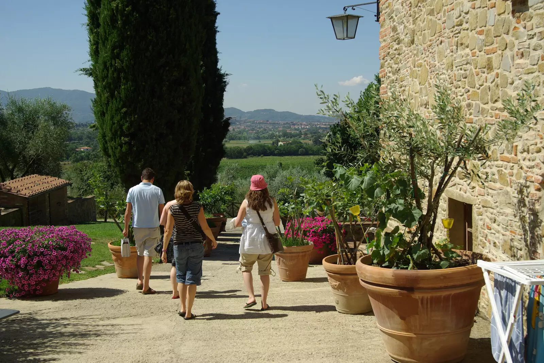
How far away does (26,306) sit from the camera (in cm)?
616

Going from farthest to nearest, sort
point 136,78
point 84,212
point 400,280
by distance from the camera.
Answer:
1. point 84,212
2. point 136,78
3. point 400,280

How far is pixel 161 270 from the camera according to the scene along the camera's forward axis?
9125 mm

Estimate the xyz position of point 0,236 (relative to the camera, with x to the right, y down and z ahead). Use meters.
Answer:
(-3.73, 0.76, 6.57)

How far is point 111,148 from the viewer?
10227 mm

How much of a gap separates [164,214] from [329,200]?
2092 mm

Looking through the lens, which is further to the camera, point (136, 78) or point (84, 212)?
point (84, 212)

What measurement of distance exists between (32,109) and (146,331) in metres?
29.0

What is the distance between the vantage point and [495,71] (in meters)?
4.68

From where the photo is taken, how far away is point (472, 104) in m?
5.20

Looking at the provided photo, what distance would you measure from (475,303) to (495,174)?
1.42 meters

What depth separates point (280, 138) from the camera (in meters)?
71.3

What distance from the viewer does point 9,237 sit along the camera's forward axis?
6559 mm

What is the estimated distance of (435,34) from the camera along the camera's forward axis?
6.25 meters

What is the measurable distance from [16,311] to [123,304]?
1871 mm

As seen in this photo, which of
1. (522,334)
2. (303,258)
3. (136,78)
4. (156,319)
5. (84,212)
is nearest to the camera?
(522,334)

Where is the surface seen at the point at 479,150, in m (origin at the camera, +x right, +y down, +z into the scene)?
(1.77, -0.26, 4.07)

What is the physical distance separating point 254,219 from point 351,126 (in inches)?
71.3

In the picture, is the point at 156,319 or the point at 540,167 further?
the point at 156,319

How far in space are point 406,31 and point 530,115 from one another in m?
4.30

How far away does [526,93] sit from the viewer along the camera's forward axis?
3699mm

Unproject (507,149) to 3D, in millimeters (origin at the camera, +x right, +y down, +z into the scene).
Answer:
(2202, -304, 4477)

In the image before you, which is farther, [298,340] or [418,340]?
[298,340]
